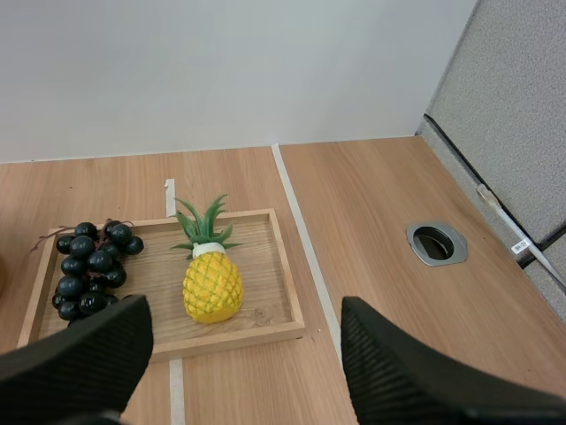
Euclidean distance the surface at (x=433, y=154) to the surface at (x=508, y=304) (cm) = 26.9
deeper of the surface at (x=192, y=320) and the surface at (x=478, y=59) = surface at (x=478, y=59)
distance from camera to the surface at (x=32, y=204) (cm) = 43.8
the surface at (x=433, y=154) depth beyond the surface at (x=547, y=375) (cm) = 21.9
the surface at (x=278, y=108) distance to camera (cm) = 51.0
